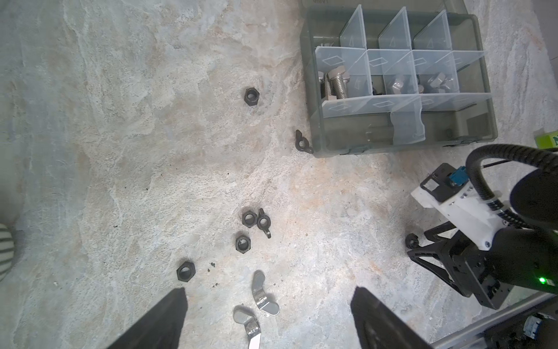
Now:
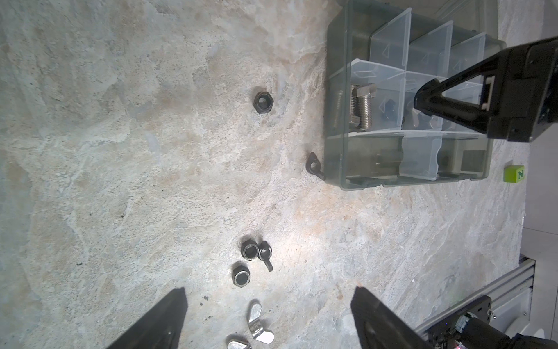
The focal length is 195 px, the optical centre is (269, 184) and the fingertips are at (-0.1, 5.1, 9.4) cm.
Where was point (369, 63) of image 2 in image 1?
[330, 48]
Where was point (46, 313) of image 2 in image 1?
[90, 266]
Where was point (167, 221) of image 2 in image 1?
[180, 193]
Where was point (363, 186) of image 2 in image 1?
[345, 150]
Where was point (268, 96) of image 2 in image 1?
[255, 92]
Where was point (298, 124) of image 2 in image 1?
[284, 111]
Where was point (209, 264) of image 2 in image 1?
[214, 232]
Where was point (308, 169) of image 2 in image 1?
[298, 147]
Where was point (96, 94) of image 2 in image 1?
[134, 104]
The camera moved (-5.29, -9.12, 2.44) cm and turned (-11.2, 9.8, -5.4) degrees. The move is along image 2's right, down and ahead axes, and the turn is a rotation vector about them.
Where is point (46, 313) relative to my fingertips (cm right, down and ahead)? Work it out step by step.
Match in image 1: (90, 266)
Lens distortion: small
Corrected for the turn = (90, 266) rotated by (11.2, -9.8, 5.4) degrees = (24, 215)
Disparity in y = 215 - 313 = -98 px
Pixels from centre = 215 - 184 = 31 px
Depth = (focal length * move down - pixels from centre * move ahead) / disparity = (195 * (-9.12) - 31 * 2.44) / (-98) = (-1778.4 - 75.64) / (-98) = -1854.04 / (-98) = 18.9 cm
Right of the camera: about -21.9 cm
Down from the camera: about 11.7 cm
Offset = (right, down, depth) - fingertips = (-21.9, 11.7, 18.9) - (-0.1, 5.1, 9.4) = (-21.8, 6.6, 9.5) cm
Is that point where the fingertips would close? no
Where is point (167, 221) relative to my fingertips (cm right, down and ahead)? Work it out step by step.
Match in image 1: (180, 193)
Lens distortion: small
Corrected for the turn = (180, 193) rotated by (11.2, -9.8, 5.4) degrees = (135, 142)
Disparity in y = 142 - 221 = -79 px
Pixels from centre = 142 - 184 = -42 px
Depth = (focal length * move down - pixels from centre * move ahead) / disparity = (195 * (-9.12) - (-42) * 2.44) / (-79) = (-1778.4 - (-102.48)) / (-79) = -1675.92 / (-79) = 21.2 cm
Right of the camera: about -11.0 cm
Down from the camera: about 3.7 cm
Offset = (right, down, depth) - fingertips = (-11.0, 3.7, 21.2) - (-0.1, 5.1, 9.4) = (-10.9, -1.4, 11.8) cm
Is that point where the fingertips would close? no
